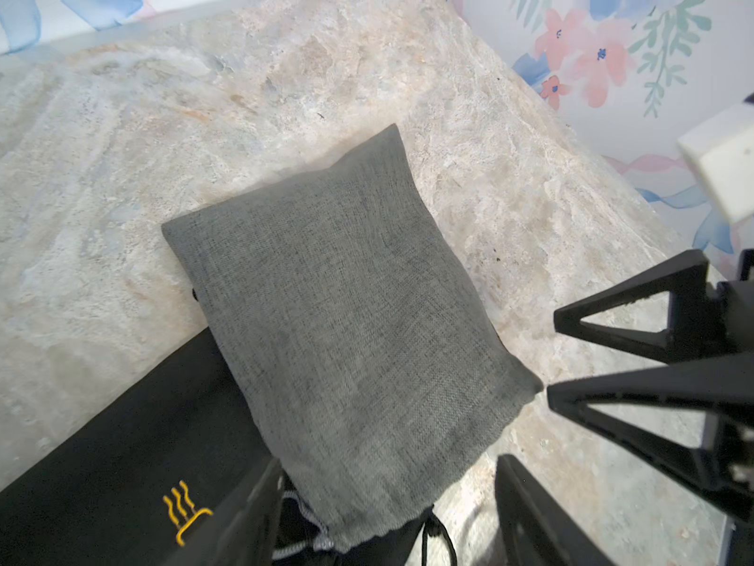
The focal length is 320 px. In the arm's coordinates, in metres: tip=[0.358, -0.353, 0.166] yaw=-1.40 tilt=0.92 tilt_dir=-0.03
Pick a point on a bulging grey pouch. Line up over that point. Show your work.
Bulging grey pouch: pixel (350, 319)
Going straight down, the gripper lands at: (346, 454)
Offset right in the image ≈ -0.001 m
Offset up in the image ≈ 0.075 m
Image right, in the arm's axes = (cos(yaw), sin(yaw)) = (cos(-1.40), sin(-1.40)) = (0.170, -0.985)
Image up, in the arm's axes = (-sin(yaw), cos(yaw)) = (0.985, 0.170)
Move = offset right × image right + offset up × image up = -0.001 × (0.170, -0.985) + 0.075 × (0.985, 0.170) = (0.074, 0.014) m
New position = tip + move = (0.358, -0.353) + (0.074, 0.014) = (0.432, -0.339) m
Distance to move = √(0.074² + 0.014²) = 0.075 m
Lined up before the move (within 0.02 m)? 0.075 ≥ 0.02, so no
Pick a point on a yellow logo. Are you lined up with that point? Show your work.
Yellow logo: pixel (192, 519)
Going straight down, the gripper lands at: (346, 454)
Offset right in the image ≈ -0.085 m
Offset up in the image ≈ -0.035 m
Image right, in the arm's axes = (cos(yaw), sin(yaw)) = (cos(-1.40), sin(-1.40)) = (0.170, -0.985)
Image up, in the arm's axes = (-sin(yaw), cos(yaw)) = (0.985, 0.170)
Move = offset right × image right + offset up × image up = -0.085 × (0.170, -0.985) + (-0.035) × (0.985, 0.170) = (-0.049, 0.078) m
New position = tip + move = (0.358, -0.353) + (-0.049, 0.078) = (0.309, -0.275) m
Distance to move = √((-0.049)² + 0.078²) = 0.092 m
Lined up (within 0.02 m)? 0.092 ≥ 0.02, so no
